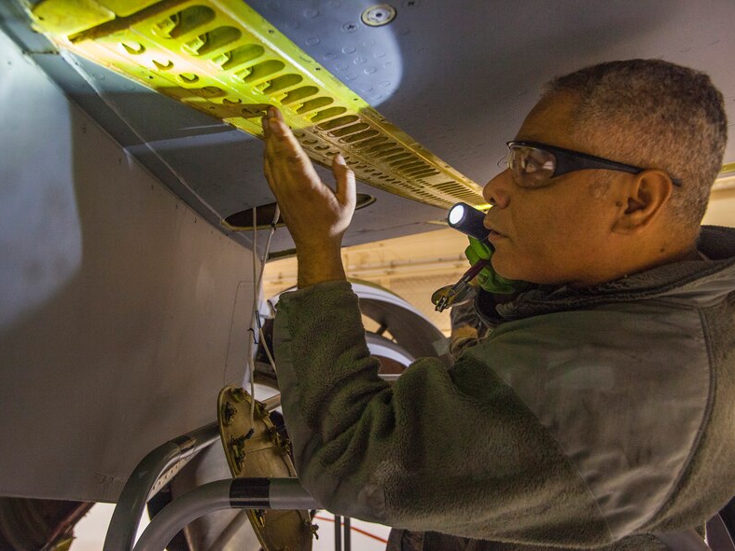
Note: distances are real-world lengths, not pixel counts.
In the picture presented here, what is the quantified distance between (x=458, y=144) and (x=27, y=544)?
172 centimetres

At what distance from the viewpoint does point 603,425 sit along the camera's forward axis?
1.80 feet

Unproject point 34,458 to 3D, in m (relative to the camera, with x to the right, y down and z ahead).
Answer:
(-0.51, 0.28, 0.72)

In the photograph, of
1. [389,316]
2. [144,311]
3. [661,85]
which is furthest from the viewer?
[389,316]

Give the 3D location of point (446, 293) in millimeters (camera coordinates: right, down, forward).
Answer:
(183, 41, 1124)

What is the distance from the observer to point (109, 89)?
76cm

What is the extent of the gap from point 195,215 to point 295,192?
57 centimetres

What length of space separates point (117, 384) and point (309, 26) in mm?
754

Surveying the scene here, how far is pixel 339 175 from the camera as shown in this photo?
2.83 feet

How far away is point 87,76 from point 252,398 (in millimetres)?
678

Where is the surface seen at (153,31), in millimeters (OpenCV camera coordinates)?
(-288, -329, 637)

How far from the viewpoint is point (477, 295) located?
95cm

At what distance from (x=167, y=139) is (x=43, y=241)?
0.30 metres

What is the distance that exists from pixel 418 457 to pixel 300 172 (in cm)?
47

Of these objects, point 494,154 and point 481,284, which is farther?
point 494,154

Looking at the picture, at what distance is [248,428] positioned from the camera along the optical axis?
1105mm

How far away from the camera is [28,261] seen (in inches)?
27.8

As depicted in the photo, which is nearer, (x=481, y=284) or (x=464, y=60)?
(x=464, y=60)

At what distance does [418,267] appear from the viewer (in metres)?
5.79

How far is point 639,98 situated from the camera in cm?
65

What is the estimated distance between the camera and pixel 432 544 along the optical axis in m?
0.86

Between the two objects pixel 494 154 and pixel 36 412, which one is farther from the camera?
pixel 494 154

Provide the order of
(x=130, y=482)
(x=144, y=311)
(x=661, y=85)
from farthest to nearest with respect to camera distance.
(x=144, y=311) → (x=130, y=482) → (x=661, y=85)
